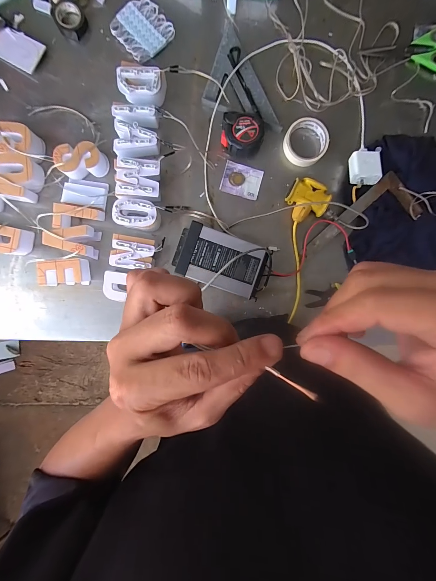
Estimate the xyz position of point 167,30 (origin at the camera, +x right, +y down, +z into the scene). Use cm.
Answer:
(-10.5, -53.8, 56.0)

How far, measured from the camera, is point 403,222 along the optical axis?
57.1cm

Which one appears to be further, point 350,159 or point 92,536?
point 350,159

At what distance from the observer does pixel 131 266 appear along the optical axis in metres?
0.53

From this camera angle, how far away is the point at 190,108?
0.58 metres

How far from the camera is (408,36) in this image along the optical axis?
603mm

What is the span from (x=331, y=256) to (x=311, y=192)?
5.80 inches

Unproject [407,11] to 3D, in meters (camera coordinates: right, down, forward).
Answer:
(0.415, -0.610, 0.590)

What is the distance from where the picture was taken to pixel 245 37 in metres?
0.59

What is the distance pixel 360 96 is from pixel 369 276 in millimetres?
646

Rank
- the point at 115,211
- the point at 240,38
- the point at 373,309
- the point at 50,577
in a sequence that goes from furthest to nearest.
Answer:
1. the point at 240,38
2. the point at 115,211
3. the point at 50,577
4. the point at 373,309

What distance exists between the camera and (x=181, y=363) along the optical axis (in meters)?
0.14

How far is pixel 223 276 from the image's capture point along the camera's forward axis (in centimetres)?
53.9

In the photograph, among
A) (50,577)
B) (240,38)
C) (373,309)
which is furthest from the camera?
(240,38)

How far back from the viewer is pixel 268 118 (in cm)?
58.2

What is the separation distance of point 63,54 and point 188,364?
74.1 cm

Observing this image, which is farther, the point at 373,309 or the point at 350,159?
the point at 350,159

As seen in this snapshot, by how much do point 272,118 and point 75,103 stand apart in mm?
416

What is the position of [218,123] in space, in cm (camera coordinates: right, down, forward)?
(0.1, -35.0, 56.7)

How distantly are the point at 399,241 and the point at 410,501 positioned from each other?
1.562ft

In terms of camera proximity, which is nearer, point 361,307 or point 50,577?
point 361,307

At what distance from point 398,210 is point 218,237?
386 mm

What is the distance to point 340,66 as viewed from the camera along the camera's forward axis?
0.58 m
